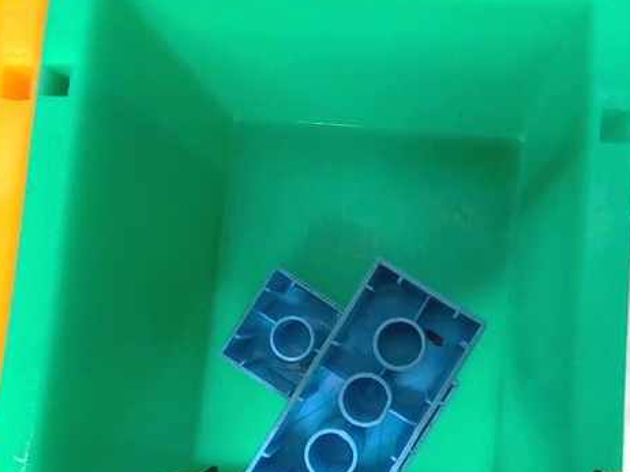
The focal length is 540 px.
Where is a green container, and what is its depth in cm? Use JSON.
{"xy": [317, 120], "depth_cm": 18.0}
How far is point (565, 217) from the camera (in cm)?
11.6
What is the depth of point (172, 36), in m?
0.131
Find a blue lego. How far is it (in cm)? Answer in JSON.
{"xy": [371, 394], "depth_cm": 13.3}
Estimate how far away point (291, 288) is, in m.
0.159
